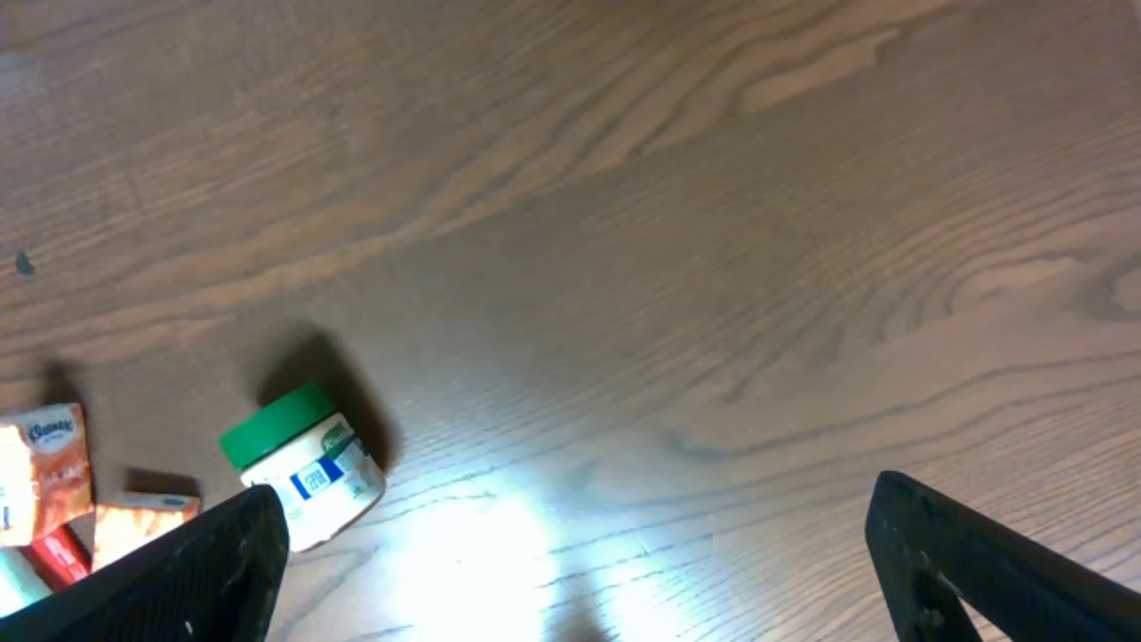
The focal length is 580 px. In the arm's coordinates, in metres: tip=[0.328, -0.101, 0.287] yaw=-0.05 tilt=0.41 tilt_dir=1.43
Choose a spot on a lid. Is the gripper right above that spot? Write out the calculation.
Lid: at (282, 419)
Spot straight below the gripper: (550, 360)
Error right in the image ≈ -0.156 m
Error up in the image ≈ -0.030 m
Image right, in the arm's axes = (cos(yaw), sin(yaw)) = (cos(-0.05), sin(-0.05)) = (0.999, -0.050)
Image up, in the arm's axes = (-sin(yaw), cos(yaw)) = (0.050, 0.999)
Move = error right × image right + error up × image up = -0.156 × (0.999, -0.050) + (-0.030) × (0.050, 0.999) = (-0.157, -0.022) m
Goal = tip + move = (0.328, -0.101) + (-0.157, -0.022) = (0.171, -0.123) m
Distance to move = √((-0.157)² + (-0.022)²) = 0.159 m
Lined up (within 0.02 m)? 0.159 ≥ 0.02, so no
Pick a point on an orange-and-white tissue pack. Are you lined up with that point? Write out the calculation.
Orange-and-white tissue pack: at (45, 466)
Spot straight below the gripper: (550, 360)
Error right in the image ≈ -0.308 m
Error up in the image ≈ -0.061 m
Image right, in the arm's axes = (cos(yaw), sin(yaw)) = (cos(-0.05), sin(-0.05)) = (0.999, -0.050)
Image up, in the arm's axes = (-sin(yaw), cos(yaw)) = (0.050, 0.999)
Move = error right × image right + error up × image up = -0.308 × (0.999, -0.050) + (-0.061) × (0.050, 0.999) = (-0.311, -0.046) m
Goal = tip + move = (0.328, -0.101) + (-0.311, -0.046) = (0.017, -0.147) m
Distance to move = √((-0.311)² + (-0.046)²) = 0.314 m
Lined up (within 0.02 m)? 0.314 ≥ 0.02, so no
